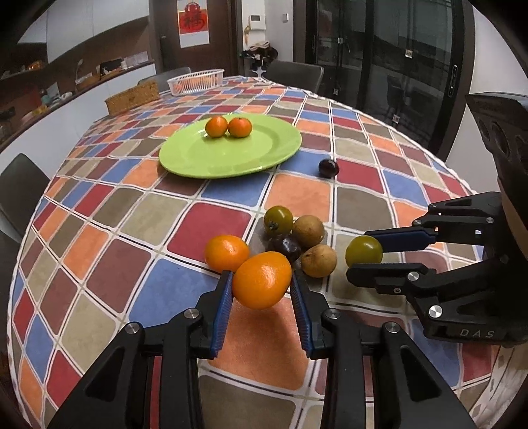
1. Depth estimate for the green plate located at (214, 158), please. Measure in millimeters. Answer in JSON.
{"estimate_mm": 274}
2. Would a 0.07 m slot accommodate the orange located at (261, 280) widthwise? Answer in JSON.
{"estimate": true}
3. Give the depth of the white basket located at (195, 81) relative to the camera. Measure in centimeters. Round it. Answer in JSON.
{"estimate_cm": 66}
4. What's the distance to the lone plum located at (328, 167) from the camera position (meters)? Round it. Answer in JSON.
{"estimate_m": 0.23}
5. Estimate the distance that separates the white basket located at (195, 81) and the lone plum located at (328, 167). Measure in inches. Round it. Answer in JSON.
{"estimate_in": 30}
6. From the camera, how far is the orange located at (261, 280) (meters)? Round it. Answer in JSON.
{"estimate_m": 0.11}
